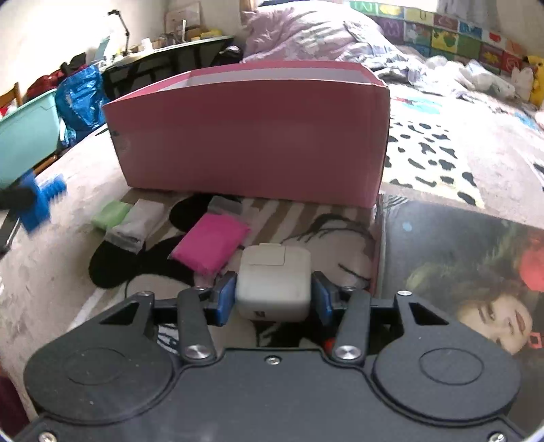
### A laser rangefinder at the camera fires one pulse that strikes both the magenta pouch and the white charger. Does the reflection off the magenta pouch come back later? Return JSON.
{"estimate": "yes"}

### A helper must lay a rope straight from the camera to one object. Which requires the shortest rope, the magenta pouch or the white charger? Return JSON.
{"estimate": "the white charger"}

